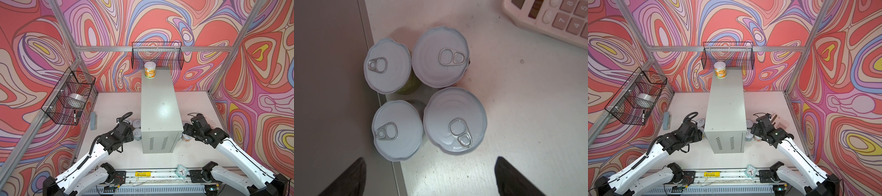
Does the pink calculator at 569,1 appear on the left or right relative to the tool tip? Tell me briefly.
Should be right.
Measured only along the gripper's pointing direction, how far away from the fingertips is the pink calculator at 569,1? (in inches) Tell me briefly.
Approximately 5.5 in.
